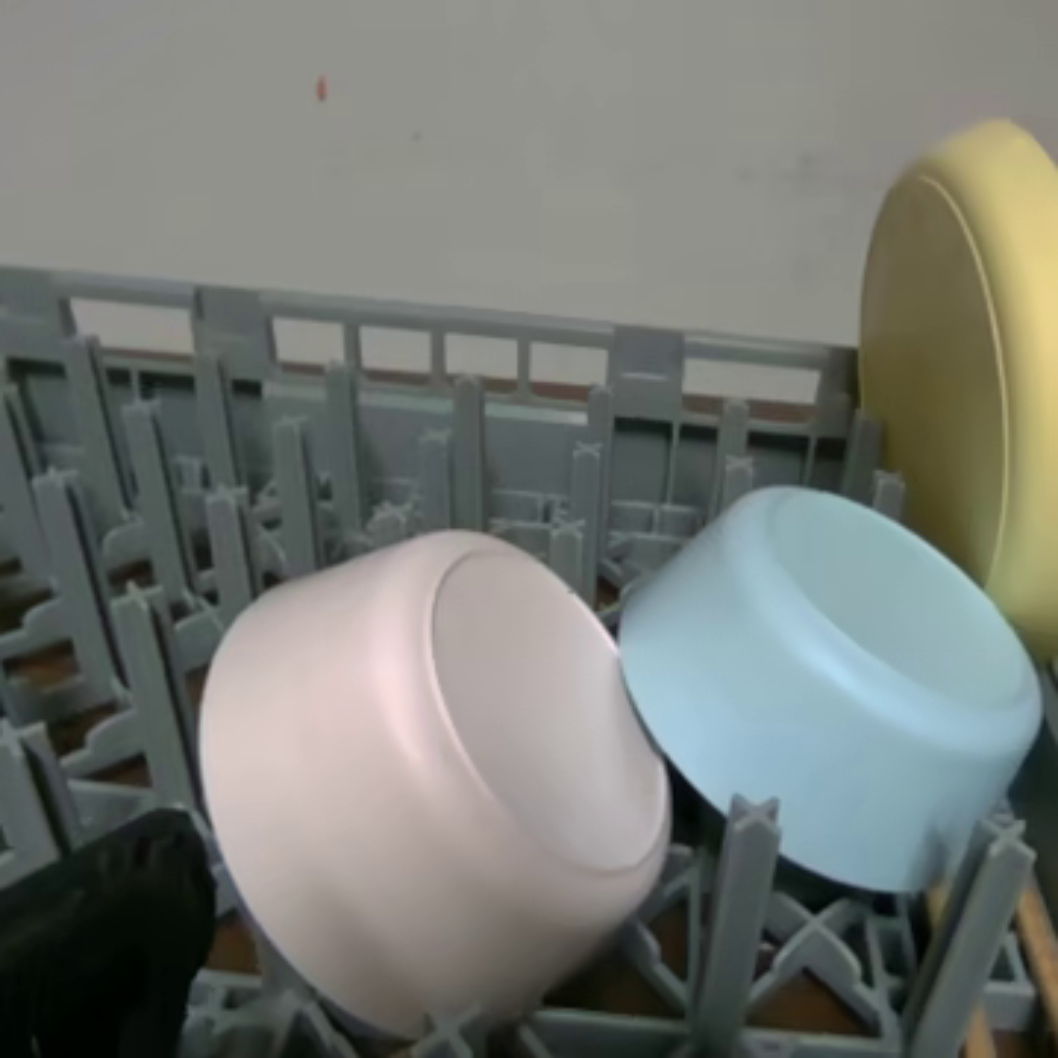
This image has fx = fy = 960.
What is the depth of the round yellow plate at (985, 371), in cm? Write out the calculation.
Real size ≈ 14.0 cm
Edges: (987, 121), (987, 595)
Size in the image = 595 - 121 = 474 px
Distance from the camera = focal length × real size / size in the image = 960 × 14.0 / 474 = 28.4 cm
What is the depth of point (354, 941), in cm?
17.6
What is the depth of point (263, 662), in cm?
19.6
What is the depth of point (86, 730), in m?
0.317
